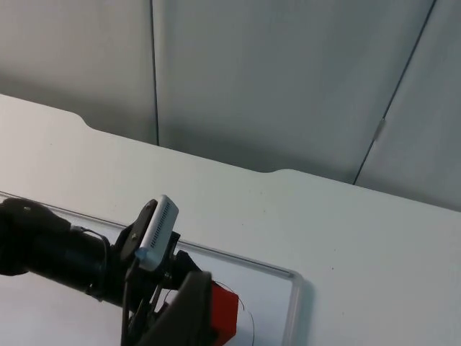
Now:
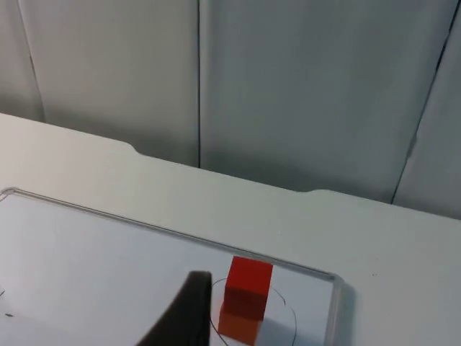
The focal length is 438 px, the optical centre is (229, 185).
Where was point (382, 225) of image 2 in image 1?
[345, 210]
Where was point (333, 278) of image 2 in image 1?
[293, 276]
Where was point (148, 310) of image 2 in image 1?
[101, 323]
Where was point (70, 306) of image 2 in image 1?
[18, 322]
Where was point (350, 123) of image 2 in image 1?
[316, 104]
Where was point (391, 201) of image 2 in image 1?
[354, 181]
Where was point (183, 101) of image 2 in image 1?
[135, 73]
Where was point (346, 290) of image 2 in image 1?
[305, 288]
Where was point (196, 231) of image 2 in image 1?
hidden
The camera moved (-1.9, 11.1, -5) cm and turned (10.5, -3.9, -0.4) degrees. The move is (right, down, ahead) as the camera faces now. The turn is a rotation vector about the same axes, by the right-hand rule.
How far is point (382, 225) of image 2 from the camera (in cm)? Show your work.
Match in image 1: (345, 210)
Lens distortion: small
Without the rotation = (345, 210) rotated by (-10.5, 3.9, 0.4) degrees = (381, 295)
Parallax in y = 295 - 225 = 70 px
Pixels from centre = 295 - 185 = 110 px
Depth = (focal length × move down - pixels from centre × move ahead) / parallax = (438 × 11.1 - 110 × (-5)) / 70 = (4861.8 - (-550)) / 70 = 5411.8 / 70 = 77.3 cm
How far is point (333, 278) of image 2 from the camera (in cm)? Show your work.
Match in image 1: (293, 276)
Lens distortion: small
Without the rotation = (293, 276) rotated by (-10.5, 3.9, 0.4) degrees = (328, 367)
Parallax in y = 367 - 278 = 89 px
Pixels from centre = 367 - 185 = 182 px
Depth = (focal length × move down - pixels from centre × move ahead) / parallax = (438 × 11.1 - 182 × (-5)) / 89 = (4861.8 - (-910)) / 89 = 5771.8 / 89 = 64.9 cm
